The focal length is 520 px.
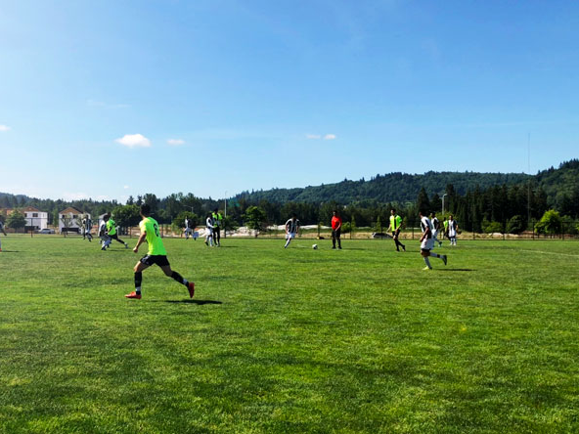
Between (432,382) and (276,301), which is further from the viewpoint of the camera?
(276,301)

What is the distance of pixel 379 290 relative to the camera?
11.8 m

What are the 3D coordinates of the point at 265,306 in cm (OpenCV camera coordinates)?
(-44, 164, 947)

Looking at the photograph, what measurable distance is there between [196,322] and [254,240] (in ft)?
143

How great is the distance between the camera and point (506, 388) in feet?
16.8

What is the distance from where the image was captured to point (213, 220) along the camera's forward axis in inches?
1218

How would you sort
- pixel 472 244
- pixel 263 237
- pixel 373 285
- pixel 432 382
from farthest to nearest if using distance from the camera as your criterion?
1. pixel 263 237
2. pixel 472 244
3. pixel 373 285
4. pixel 432 382

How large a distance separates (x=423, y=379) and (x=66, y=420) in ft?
11.0

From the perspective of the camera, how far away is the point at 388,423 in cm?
418

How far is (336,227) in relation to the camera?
96.3 ft

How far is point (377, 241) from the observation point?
48697 mm

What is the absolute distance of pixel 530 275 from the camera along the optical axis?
1574cm

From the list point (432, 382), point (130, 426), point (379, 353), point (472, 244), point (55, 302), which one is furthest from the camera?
point (472, 244)

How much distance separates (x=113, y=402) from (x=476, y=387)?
3402 mm

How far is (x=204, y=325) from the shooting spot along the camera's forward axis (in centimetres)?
772

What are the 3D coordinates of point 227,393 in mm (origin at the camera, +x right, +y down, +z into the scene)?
(-578, 1639, 4787)

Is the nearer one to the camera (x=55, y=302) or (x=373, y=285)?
(x=55, y=302)

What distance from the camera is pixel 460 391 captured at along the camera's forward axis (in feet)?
16.3

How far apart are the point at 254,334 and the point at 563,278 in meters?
11.4

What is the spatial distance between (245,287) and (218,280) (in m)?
1.77

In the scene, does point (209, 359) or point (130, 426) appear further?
point (209, 359)

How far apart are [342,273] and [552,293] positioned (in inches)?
229

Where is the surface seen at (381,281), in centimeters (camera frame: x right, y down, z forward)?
(241, 168, 1377)
